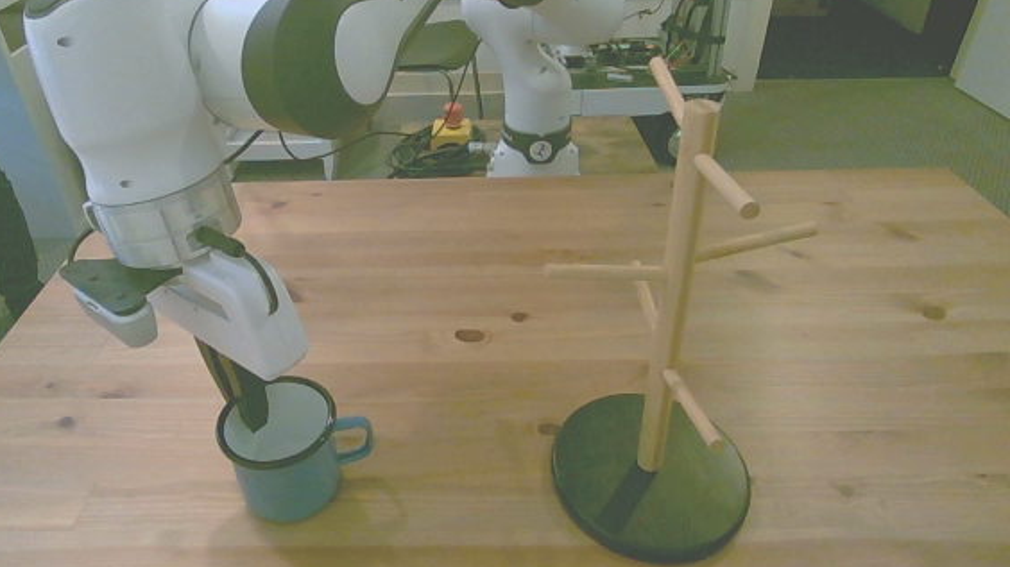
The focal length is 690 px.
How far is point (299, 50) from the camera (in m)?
0.403
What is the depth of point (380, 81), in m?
0.443
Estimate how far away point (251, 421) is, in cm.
54.5
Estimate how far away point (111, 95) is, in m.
0.389
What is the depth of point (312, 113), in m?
0.423
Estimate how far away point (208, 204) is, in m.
0.444
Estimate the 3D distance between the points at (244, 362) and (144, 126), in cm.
16.2
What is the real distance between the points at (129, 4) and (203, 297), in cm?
18.7
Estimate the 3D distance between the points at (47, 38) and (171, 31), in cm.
6.5
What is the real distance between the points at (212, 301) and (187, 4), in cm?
19.2
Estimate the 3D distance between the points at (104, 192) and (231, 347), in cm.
12.6
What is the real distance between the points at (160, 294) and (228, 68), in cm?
19.0
